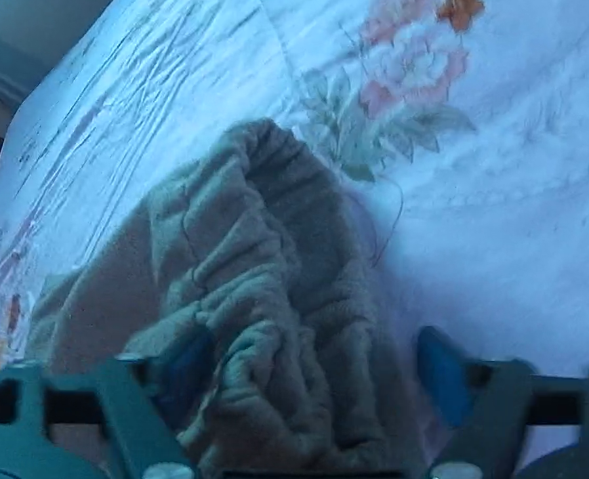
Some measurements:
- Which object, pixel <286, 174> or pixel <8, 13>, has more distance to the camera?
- Pixel <8, 13>
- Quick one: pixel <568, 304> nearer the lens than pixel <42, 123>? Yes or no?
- Yes
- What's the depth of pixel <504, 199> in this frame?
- 0.180 m
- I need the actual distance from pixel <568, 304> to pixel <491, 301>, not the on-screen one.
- 0.030 m
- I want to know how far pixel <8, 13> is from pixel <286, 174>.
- 1.911 m
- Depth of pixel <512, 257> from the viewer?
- 0.169 m
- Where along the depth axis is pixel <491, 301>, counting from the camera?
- 0.167 m
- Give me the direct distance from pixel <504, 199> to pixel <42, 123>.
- 1.115 m
